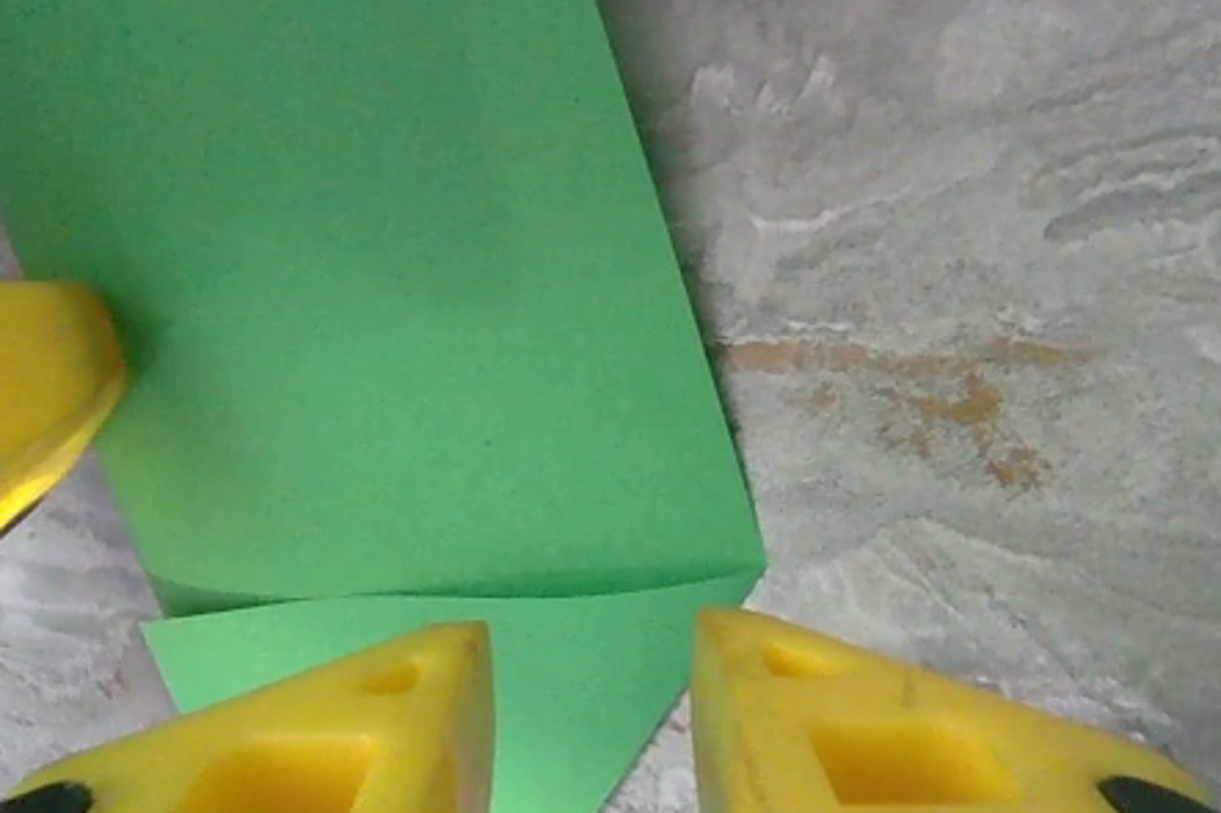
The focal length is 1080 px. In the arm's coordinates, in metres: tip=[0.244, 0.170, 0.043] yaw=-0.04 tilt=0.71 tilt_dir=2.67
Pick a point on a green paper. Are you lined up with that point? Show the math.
Green paper: pixel (582, 665)
Spot straight below the gripper: (754, 553)
Error right in the image ~ -0.021 m
Error up in the image ~ -0.018 m
Image right, in the arm's axes = (cos(yaw), sin(yaw)) = (cos(-0.04), sin(-0.04)) = (0.999, -0.040)
Image up, in the arm's axes = (-sin(yaw), cos(yaw)) = (0.040, 0.999)
Move = error right * image right + error up * image up = -0.021 * (0.999, -0.040) + (-0.018) * (0.040, 0.999) = (-0.022, -0.017) m
Target = tip + move = (0.244, 0.170) + (-0.022, -0.017) = (0.222, 0.153) m
Distance to move = sqrt((-0.022)**2 + (-0.017)**2) = 0.028 m
Lined up (within 0.02 m)? 0.028 >= 0.02, so no
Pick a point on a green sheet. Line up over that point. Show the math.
Green sheet: pixel (268, 39)
Spot straight below the gripper: (754, 553)
Error right in the image ~ -0.053 m
Error up in the image ~ 0.056 m
Image right, in the arm's axes = (cos(yaw), sin(yaw)) = (cos(-0.04), sin(-0.04)) = (0.999, -0.040)
Image up, in the arm's axes = (-sin(yaw), cos(yaw)) = (0.040, 0.999)
Move = error right * image right + error up * image up = -0.053 * (0.999, -0.040) + 0.056 * (0.040, 0.999) = (-0.051, 0.058) m
Target = tip + move = (0.244, 0.170) + (-0.051, 0.058) = (0.193, 0.228) m
Distance to move = sqrt((-0.051)**2 + 0.058**2) = 0.077 m
Lined up already (within 0.02 m)? 0.077 >= 0.02, so no
